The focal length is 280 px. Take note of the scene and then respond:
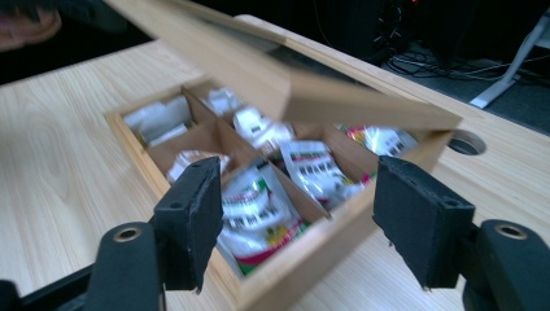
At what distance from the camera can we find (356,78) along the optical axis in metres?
0.30

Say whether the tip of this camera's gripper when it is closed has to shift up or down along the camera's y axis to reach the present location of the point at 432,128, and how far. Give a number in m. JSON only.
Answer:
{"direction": "up", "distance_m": 0.027}

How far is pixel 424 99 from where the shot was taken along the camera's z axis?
410mm

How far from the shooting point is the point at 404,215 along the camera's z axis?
0.08 m

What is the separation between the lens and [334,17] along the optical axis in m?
1.52

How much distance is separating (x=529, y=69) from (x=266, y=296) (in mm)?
2218

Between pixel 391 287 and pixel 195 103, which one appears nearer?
pixel 391 287

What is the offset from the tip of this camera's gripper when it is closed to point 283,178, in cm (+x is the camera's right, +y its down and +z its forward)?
(-0.2, 1.0, 9.3)

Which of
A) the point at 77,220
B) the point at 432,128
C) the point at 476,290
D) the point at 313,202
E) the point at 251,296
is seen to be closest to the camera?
the point at 476,290

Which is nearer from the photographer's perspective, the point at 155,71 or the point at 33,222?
the point at 33,222

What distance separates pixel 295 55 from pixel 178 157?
195 mm

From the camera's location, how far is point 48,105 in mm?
411

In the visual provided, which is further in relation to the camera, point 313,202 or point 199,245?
point 313,202

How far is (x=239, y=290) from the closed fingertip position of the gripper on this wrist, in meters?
0.08

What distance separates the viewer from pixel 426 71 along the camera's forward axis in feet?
5.81

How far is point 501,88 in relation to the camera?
1.56 m

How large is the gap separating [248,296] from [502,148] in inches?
13.83

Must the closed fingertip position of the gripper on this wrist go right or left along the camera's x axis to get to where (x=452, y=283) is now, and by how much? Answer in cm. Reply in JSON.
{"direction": "right", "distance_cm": 3.7}

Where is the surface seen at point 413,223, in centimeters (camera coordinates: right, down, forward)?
(3.8, 1.9, 7.7)

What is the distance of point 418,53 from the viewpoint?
76.19 inches

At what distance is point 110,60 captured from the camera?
0.51m

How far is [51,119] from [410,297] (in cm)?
47.5

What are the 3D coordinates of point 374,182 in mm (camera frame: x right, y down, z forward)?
(71, 19, 202)

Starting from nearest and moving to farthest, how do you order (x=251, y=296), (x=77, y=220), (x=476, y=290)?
(x=476, y=290) < (x=251, y=296) < (x=77, y=220)

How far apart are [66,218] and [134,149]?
117 mm

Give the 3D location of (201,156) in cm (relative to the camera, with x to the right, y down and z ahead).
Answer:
(-6.6, 0.1, 25.5)
